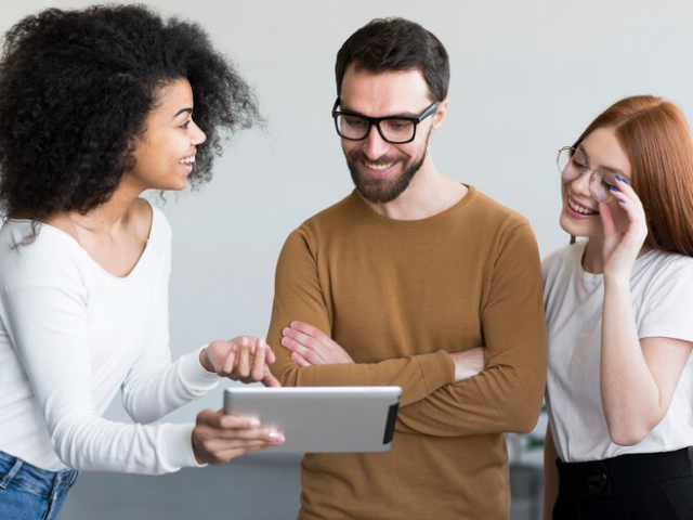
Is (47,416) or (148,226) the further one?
(148,226)

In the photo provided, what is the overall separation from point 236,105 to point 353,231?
44cm

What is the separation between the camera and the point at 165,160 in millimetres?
2139

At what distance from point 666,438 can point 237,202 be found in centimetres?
324

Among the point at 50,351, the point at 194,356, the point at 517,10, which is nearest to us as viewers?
the point at 50,351

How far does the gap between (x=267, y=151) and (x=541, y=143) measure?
1.30m

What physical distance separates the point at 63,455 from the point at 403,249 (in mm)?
894

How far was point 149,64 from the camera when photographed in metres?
2.14

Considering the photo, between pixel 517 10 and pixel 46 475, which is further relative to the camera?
pixel 517 10

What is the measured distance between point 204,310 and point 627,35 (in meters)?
2.37

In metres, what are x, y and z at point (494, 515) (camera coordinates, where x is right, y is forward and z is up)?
(0.33, 2.31, -0.56)

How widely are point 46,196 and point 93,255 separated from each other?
0.48 ft

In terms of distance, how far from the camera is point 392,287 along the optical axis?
2365 millimetres

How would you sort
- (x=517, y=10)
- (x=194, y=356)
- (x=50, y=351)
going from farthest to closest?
(x=517, y=10)
(x=194, y=356)
(x=50, y=351)

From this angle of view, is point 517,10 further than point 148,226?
Yes

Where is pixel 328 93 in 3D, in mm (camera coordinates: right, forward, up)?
(-85, 5004, 792)

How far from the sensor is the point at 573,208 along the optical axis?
2.23 metres

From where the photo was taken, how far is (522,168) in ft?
15.7

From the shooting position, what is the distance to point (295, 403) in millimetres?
1741

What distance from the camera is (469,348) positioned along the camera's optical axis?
2.33 metres

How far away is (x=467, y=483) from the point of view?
7.47 feet

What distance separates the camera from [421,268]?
2367mm

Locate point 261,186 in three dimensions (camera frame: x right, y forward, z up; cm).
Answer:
(-41, 507, 35)
